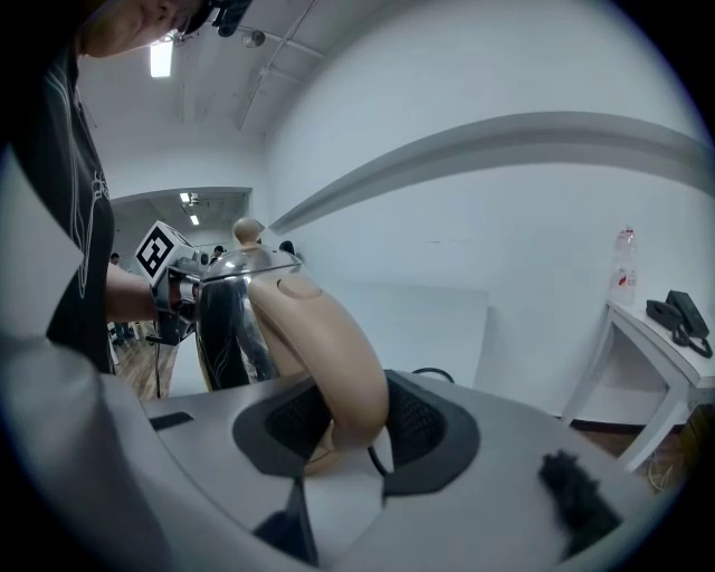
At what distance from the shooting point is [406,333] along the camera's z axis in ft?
1.326

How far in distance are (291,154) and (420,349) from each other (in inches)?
82.44

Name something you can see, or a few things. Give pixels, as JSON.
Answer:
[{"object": "tan handle", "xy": [330, 349]}]

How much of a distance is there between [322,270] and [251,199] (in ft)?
5.589

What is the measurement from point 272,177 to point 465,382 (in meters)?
2.704

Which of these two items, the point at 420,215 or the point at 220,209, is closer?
the point at 420,215

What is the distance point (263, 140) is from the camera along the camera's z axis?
6.604ft

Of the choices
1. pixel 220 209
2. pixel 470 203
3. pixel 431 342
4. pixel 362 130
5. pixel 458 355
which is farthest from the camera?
pixel 220 209

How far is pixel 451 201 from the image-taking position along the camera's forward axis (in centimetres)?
71.6

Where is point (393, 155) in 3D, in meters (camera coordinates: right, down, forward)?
(0.191, -0.683, 0.771)

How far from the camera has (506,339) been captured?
2.053 ft

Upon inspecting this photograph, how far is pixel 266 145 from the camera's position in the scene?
2017mm

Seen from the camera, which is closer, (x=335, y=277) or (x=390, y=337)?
(x=390, y=337)

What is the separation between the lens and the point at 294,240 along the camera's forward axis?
1.964 m

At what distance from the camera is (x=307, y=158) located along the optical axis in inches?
50.55

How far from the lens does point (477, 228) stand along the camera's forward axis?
0.659 m

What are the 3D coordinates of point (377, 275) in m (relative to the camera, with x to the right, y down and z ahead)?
(0.128, -0.052, 1.139)

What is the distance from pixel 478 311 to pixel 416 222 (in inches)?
23.26
